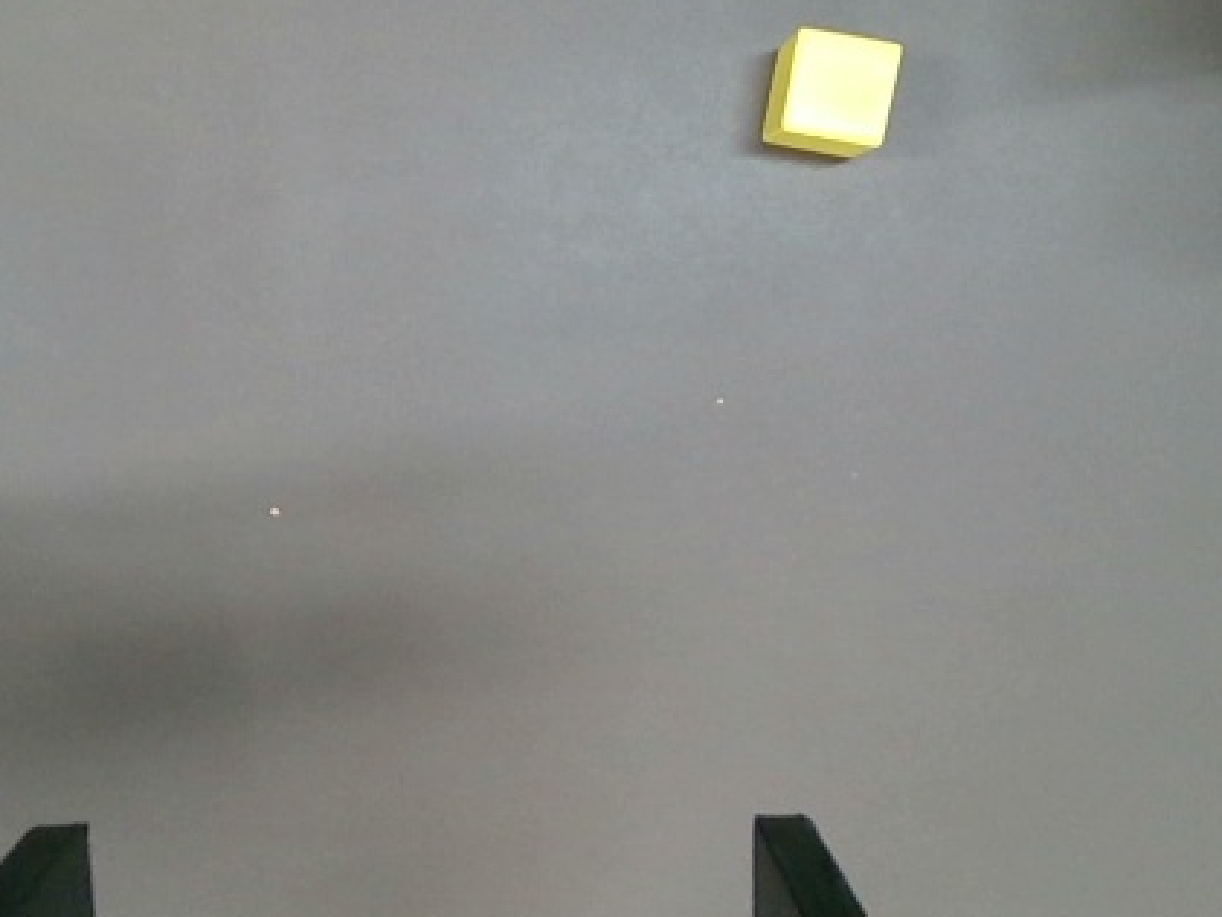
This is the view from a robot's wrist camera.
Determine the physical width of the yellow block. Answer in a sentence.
From the image, the width of the yellow block is estimated at 5.5 centimeters.
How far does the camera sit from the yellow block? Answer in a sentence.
Seen from the camera, the yellow block lies at a depth of 52.1 centimeters.
